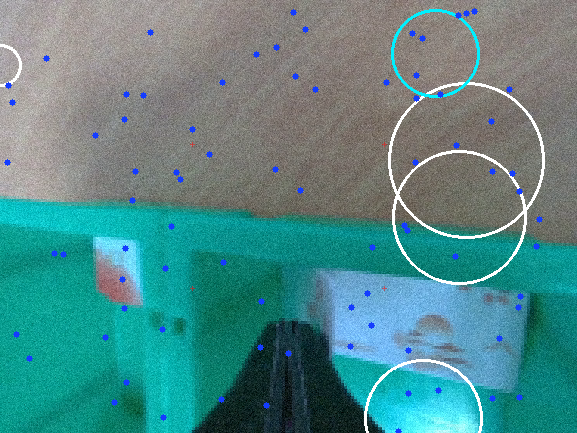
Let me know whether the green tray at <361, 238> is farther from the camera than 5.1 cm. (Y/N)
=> Y
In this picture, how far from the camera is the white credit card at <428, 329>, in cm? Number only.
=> 13.3
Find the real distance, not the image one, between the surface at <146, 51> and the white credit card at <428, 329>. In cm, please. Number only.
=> 19.7
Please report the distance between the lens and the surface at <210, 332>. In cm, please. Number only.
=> 11.2
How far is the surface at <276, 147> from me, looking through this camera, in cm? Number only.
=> 17.3
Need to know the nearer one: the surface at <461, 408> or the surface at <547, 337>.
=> surface at <547, 337>
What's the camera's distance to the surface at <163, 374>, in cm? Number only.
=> 11.1
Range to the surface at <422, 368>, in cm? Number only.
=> 13.6
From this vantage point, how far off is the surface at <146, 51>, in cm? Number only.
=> 19.5
